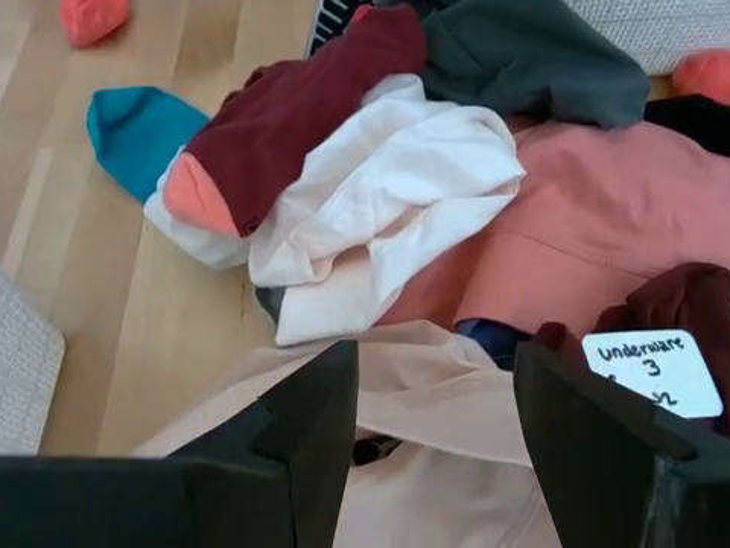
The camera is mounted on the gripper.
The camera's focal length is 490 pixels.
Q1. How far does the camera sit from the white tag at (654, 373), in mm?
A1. Looks like 183 millimeters.

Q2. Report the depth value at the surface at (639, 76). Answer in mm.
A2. It's roughly 236 millimeters from the lens.

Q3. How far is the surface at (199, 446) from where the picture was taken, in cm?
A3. Somewhere near 6.1 centimeters.

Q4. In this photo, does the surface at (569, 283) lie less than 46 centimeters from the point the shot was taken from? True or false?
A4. True

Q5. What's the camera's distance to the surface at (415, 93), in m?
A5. 0.230 meters, roughly.

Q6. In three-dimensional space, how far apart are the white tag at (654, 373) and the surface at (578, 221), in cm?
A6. 7.7 centimeters

